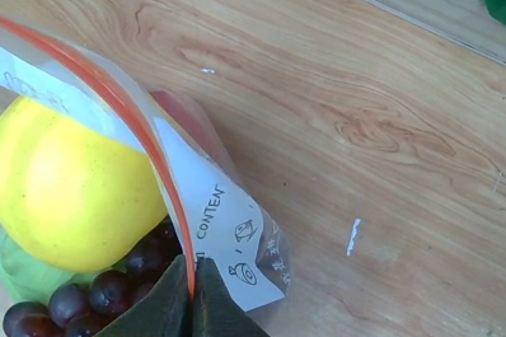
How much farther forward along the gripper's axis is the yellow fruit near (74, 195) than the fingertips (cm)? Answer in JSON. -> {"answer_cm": 3.3}
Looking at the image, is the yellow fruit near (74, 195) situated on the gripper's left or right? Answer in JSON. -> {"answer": "left"}
